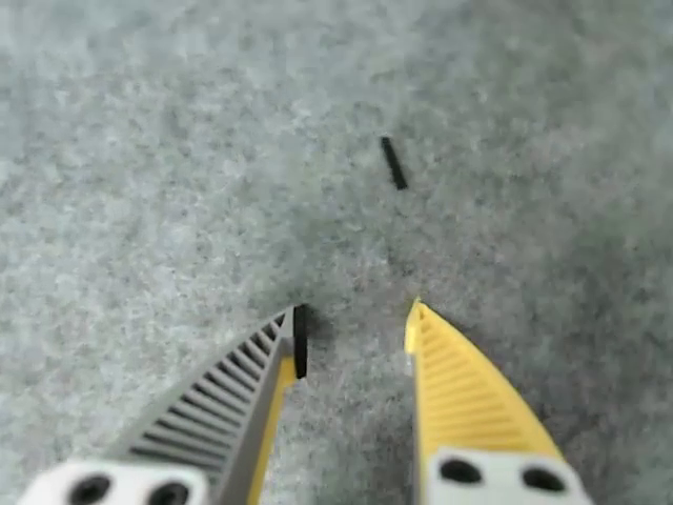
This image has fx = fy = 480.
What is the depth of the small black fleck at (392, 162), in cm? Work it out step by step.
Physical size ≈ 1.2 cm
Edges: (384, 136), (402, 189)
Apparent size = sqrt((402 - 384)^2 + (189 - 136)^2) = 56 px
Depth = focal length * physical size / apparent size = 480 * 1.2 / 56 = 10.3 cm
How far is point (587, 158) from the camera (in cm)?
10.6
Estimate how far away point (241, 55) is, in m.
0.101
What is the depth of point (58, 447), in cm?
12.8
